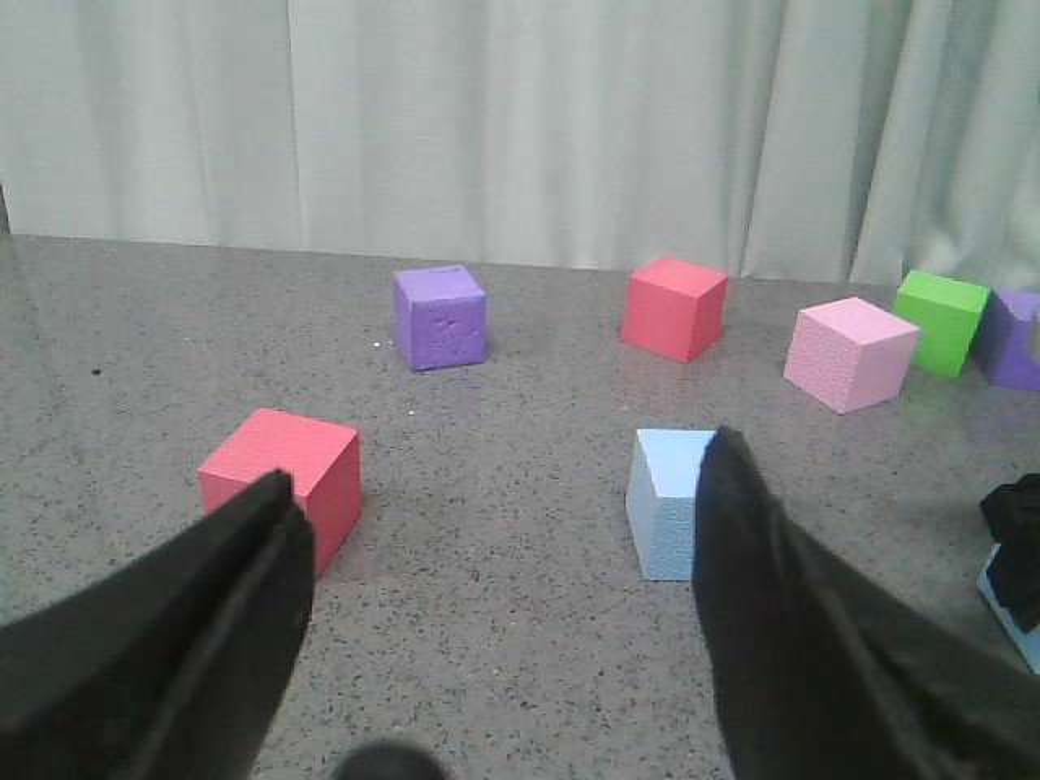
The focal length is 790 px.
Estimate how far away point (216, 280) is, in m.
0.737
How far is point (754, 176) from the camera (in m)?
0.765
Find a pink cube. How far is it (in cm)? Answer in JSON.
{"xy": [319, 450], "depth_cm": 42.0}
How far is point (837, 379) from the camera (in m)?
0.591
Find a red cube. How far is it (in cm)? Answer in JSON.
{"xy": [676, 296], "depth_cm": 62.7}
